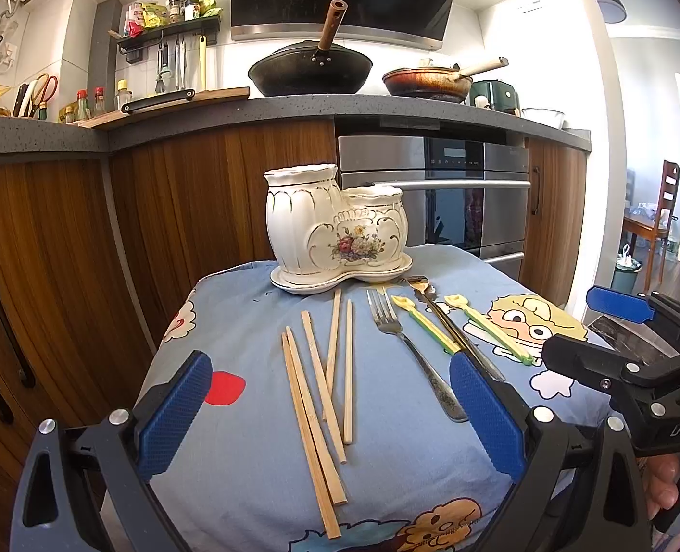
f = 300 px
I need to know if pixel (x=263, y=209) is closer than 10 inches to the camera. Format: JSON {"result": false}
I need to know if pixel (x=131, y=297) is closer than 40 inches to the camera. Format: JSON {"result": true}
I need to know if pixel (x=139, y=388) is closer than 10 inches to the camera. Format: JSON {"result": false}
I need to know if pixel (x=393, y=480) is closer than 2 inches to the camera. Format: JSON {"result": false}
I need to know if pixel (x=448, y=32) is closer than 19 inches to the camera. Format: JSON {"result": false}
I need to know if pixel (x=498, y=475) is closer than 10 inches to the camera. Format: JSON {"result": true}
